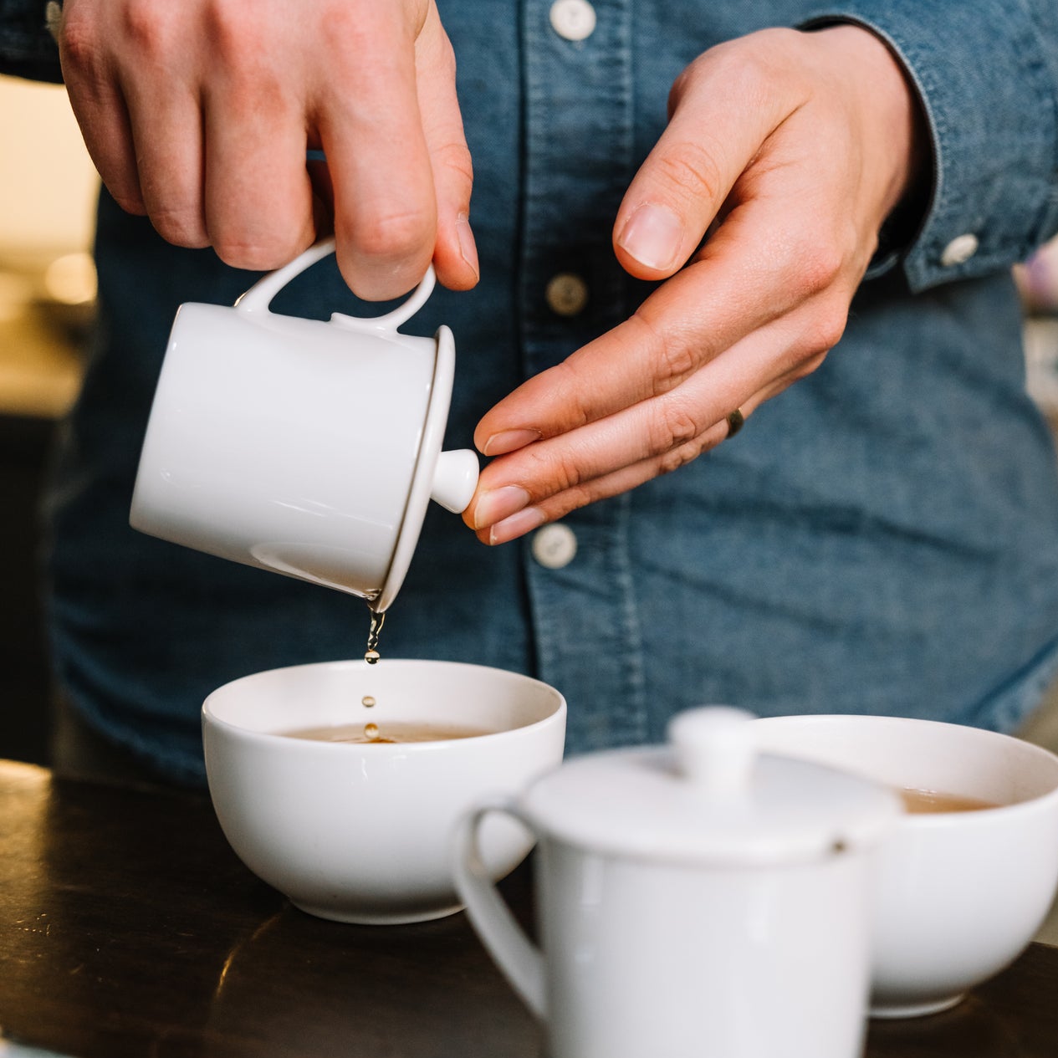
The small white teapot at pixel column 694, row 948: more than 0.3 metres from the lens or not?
yes

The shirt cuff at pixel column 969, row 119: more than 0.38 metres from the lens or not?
yes

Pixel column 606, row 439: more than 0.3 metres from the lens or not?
yes

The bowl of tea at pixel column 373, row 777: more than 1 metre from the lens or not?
no

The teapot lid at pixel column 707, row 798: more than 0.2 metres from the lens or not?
yes

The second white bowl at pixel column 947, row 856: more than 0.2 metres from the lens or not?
yes

